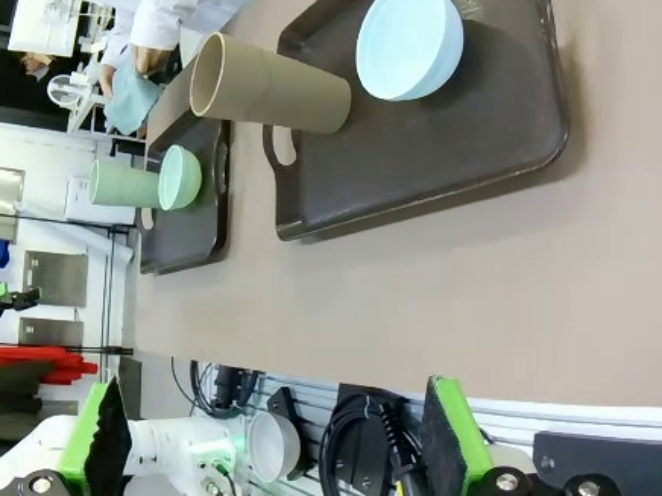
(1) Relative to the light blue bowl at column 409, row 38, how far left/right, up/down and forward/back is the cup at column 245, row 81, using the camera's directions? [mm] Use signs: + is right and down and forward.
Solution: -142, +20, +75
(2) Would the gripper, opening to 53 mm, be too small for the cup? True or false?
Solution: True.
